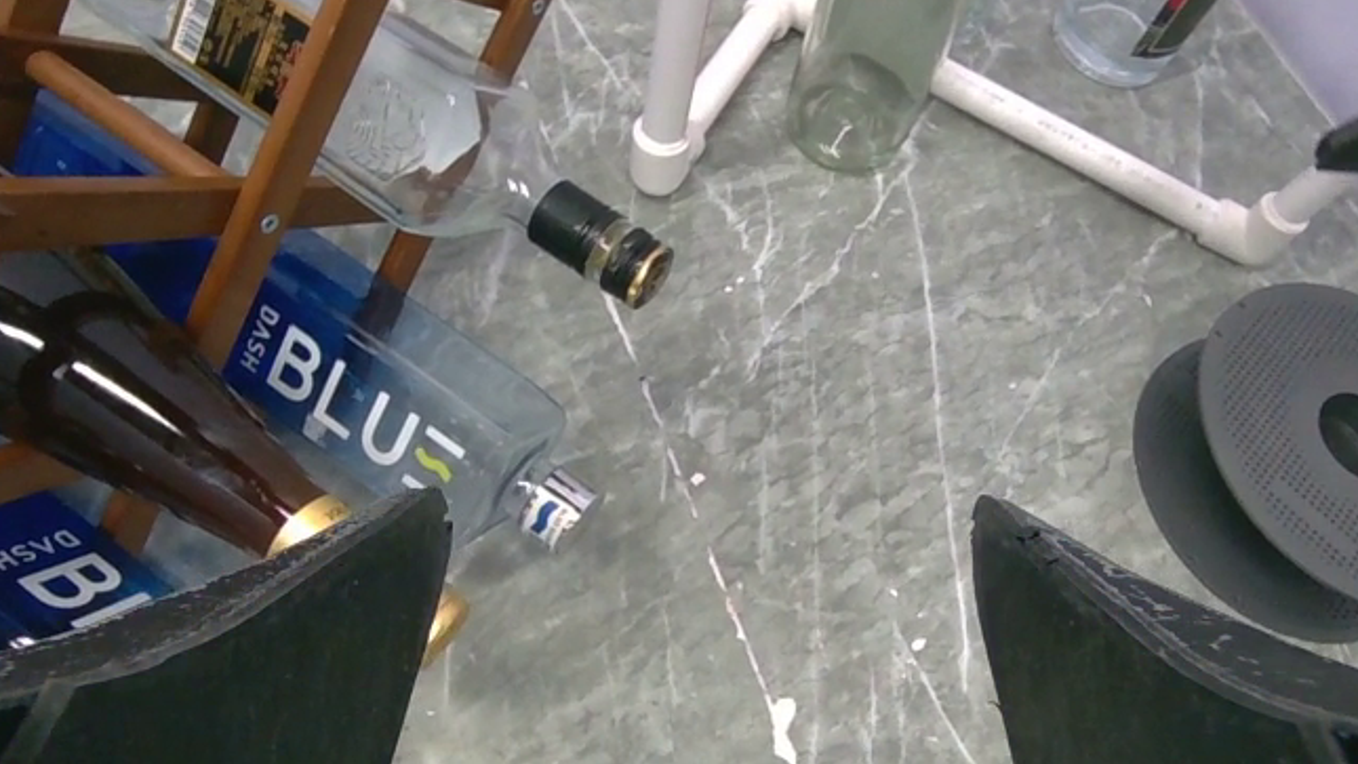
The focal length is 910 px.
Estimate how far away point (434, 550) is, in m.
0.144
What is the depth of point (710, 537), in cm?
47.0
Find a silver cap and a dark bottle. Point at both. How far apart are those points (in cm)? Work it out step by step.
Silver cap: pixel (565, 497), depth ≈ 37.5 cm
Dark bottle: pixel (87, 379), depth ≈ 28.9 cm
Offset in the image plane ≈ 14.5 cm
Depth offset = 37.5 - 28.9 = 8.6 cm
Total distance = √(offset in the image plane² + depth offset²) = √(14.5² + 8.6²) = 16.9 cm
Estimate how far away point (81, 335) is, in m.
0.292
